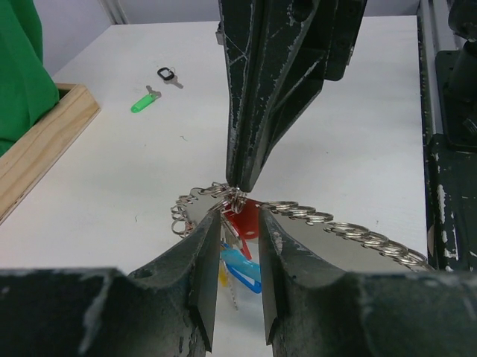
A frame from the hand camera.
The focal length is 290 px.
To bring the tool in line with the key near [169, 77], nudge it left.
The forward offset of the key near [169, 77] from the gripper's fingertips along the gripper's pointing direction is 0.40m.
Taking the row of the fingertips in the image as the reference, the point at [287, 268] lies below it.
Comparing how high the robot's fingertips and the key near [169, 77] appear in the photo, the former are lower.
